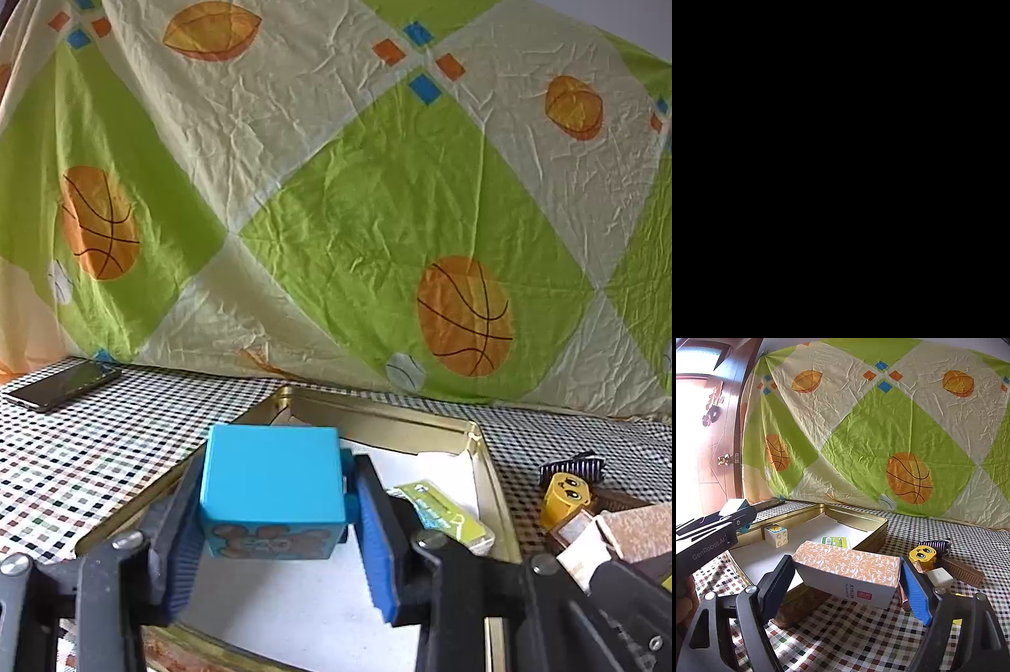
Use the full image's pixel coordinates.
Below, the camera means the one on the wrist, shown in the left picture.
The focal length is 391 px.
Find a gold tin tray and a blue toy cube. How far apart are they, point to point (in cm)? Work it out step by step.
Gold tin tray: at (375, 419), depth ≈ 36.2 cm
Blue toy cube: at (272, 480), depth ≈ 9.9 cm
Difference across the image ≈ 9.5 cm
Depth difference = 36.2 - 9.9 = 26.3 cm
Distance = sqrt(difference across the image^2 + depth difference^2) = sqrt(9.5^2 + 26.3^2) = 28.0 cm
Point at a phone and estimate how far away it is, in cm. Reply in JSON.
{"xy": [65, 385], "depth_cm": 42.5}
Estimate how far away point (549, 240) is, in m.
0.434
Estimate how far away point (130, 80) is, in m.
0.420
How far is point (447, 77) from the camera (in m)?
0.388
